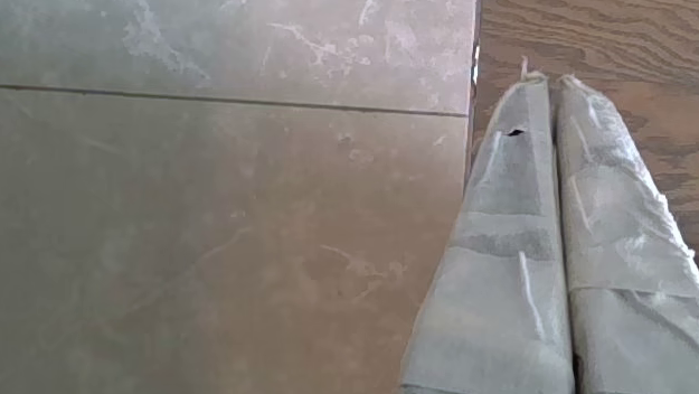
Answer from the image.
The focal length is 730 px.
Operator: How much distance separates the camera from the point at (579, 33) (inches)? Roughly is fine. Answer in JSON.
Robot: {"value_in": 24}
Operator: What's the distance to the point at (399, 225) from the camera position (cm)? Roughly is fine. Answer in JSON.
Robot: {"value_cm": 64}
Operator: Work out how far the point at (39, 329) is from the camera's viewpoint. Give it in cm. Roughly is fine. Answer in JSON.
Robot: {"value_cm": 70}
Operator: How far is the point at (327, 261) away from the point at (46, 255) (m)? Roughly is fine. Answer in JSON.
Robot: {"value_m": 0.25}
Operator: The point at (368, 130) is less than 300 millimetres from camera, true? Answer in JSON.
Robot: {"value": false}
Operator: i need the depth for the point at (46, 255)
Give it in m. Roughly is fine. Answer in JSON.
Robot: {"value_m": 0.70}
